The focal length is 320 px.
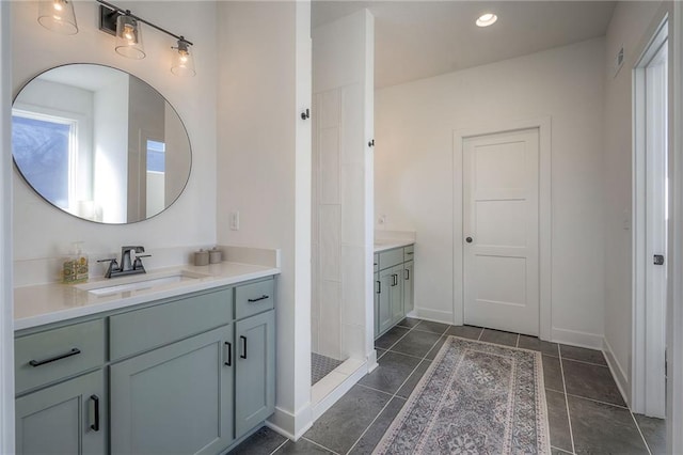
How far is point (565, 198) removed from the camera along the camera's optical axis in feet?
9.59

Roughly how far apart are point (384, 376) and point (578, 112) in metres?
2.86

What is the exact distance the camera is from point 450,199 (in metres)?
3.43

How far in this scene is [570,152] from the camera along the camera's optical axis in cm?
289

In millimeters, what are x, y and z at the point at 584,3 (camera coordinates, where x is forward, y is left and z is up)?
(2299, -1771, 1631)

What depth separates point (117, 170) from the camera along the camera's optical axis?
1.64 m

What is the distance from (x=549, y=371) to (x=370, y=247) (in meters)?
1.66

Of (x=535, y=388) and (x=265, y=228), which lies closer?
(x=265, y=228)

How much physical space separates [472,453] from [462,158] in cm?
267

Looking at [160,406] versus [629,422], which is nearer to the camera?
[160,406]

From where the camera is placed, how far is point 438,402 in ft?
6.64

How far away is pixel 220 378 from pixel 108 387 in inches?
18.9

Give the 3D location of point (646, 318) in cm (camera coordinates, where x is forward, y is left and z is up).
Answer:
(188, -182, -54)

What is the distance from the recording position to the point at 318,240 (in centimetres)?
266

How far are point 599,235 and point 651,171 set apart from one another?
1.10m

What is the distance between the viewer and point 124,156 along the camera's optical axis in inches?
65.7

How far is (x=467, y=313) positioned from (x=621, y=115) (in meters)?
2.18

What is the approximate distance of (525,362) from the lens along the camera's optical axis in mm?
2561

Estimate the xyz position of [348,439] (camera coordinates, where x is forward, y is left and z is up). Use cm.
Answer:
(170, -4, -114)

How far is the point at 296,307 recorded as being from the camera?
1.74m

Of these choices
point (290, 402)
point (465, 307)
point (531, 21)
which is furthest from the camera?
point (465, 307)

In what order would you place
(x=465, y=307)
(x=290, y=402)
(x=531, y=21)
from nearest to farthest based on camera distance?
(x=290, y=402) < (x=531, y=21) < (x=465, y=307)

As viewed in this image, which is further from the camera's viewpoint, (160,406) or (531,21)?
(531,21)
